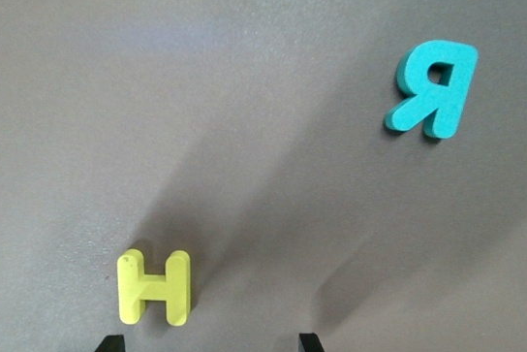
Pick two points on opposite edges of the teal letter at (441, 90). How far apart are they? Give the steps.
True size ≈ 2.6 cm
Opposite edges: (396, 79), (466, 96)
Apparent size = √((466 - 396)² + (96 - 79)²) = 72 px
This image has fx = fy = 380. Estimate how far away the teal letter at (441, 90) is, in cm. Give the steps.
Depth = focal length · true size / apparent size = 380 · 2.6 / 72 = 13.7 cm
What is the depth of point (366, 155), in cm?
15.2
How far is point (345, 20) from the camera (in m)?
0.142
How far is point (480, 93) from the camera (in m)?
0.147
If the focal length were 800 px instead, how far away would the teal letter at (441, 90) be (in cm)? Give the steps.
Depth = focal length · true size / apparent size = 800 · 2.6 / 72 = 28.9 cm
